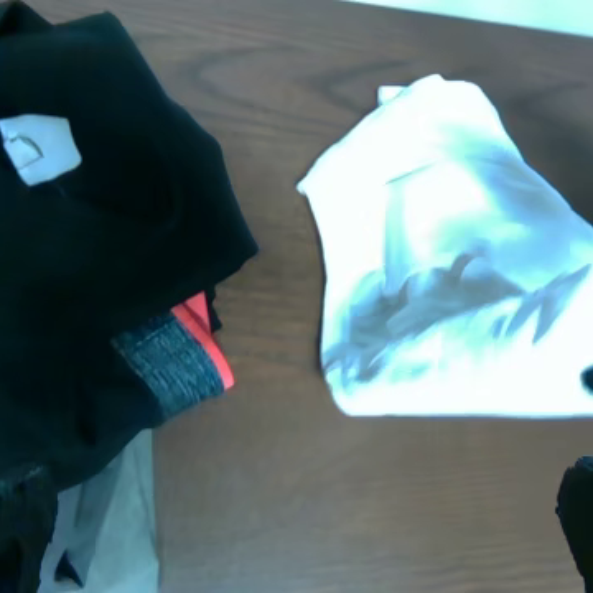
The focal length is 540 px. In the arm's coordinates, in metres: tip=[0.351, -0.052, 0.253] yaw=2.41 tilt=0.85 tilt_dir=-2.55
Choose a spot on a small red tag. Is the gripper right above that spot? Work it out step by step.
Small red tag: pixel (198, 336)
Going straight down, the gripper lands at: (190, 495)
Error right in the picture ≈ -0.008 m
Error up in the picture ≈ 0.081 m
Picture right, in the arm's axes = (cos(yaw), sin(yaw)) = (cos(2.41), sin(2.41)) = (-0.744, 0.668)
Picture up, in the arm's axes = (-sin(yaw), cos(yaw)) = (-0.668, -0.744)
Move = error right * picture right + error up * picture up = -0.008 * (-0.744, 0.668) + 0.081 * (-0.668, -0.744) = (-0.048, -0.066) m
New position = tip + move = (0.351, -0.052) + (-0.048, -0.066) = (0.303, -0.118) m
Distance to move = sqrt((-0.048)^2 + (-0.066)^2) = 0.082 m
Lined up (within 0.02 m)? 0.082 >= 0.02, so no
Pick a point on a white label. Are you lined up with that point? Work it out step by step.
White label: pixel (37, 147)
Going straight down, the gripper lands at: (190, 495)
Error right in the picture ≈ -0.091 m
Error up in the picture ≈ 0.143 m
Picture right, in the arm's axes = (cos(yaw), sin(yaw)) = (cos(2.41), sin(2.41)) = (-0.744, 0.668)
Picture up, in the arm's axes = (-sin(yaw), cos(yaw)) = (-0.668, -0.744)
Move = error right * picture right + error up * picture up = -0.091 * (-0.744, 0.668) + 0.143 * (-0.668, -0.744) = (-0.028, -0.167) m
New position = tip + move = (0.351, -0.052) + (-0.028, -0.167) = (0.323, -0.219) m
Distance to move = sqrt((-0.028)^2 + (-0.167)^2) = 0.169 m
Lined up (within 0.02 m)? 0.169 >= 0.02, so no
